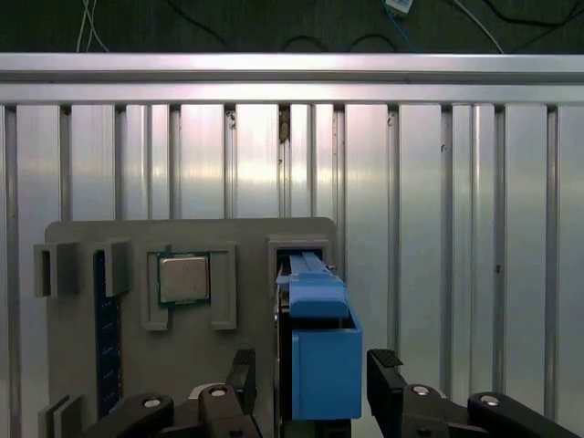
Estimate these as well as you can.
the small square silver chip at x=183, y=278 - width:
3.2 cm
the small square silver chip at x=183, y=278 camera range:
24.7 cm
